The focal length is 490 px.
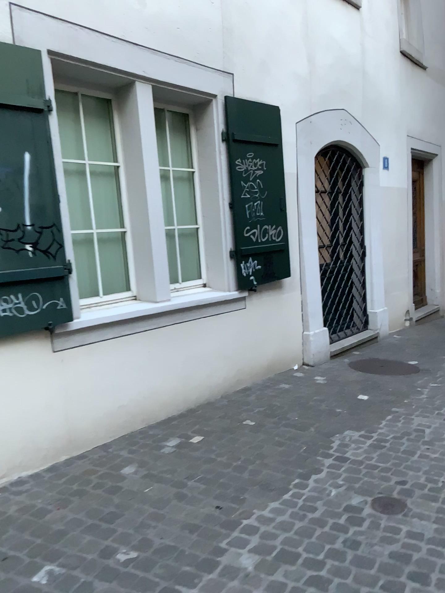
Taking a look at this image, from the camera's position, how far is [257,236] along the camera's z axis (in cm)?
462

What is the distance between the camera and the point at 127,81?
3.67 meters

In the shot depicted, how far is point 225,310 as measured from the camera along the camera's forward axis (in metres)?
4.38

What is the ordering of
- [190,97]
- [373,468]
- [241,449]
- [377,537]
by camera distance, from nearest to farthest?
1. [377,537]
2. [373,468]
3. [241,449]
4. [190,97]

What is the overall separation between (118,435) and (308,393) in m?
1.71

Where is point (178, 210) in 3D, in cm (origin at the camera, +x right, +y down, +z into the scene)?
(-38, -71, 440)

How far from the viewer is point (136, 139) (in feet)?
12.3

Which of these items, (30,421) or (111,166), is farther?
(111,166)

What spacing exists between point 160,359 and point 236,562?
195 cm

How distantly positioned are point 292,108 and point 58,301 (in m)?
3.18

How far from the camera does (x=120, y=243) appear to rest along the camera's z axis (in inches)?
155

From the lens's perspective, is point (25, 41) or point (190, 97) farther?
point (190, 97)

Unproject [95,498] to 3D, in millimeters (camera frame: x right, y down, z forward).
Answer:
(-676, 1112, 2639)

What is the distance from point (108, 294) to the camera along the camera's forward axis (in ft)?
12.8

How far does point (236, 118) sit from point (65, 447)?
9.98 feet

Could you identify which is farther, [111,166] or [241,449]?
[111,166]

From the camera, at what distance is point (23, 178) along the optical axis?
2.88m

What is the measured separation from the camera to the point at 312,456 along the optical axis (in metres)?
3.06

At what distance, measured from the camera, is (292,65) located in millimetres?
4926

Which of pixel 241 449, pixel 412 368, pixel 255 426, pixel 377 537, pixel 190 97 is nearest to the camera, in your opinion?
pixel 377 537

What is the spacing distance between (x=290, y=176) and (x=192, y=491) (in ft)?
10.9

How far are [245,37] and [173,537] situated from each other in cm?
412

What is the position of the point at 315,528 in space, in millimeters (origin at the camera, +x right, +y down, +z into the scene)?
(436, 1108, 2297)
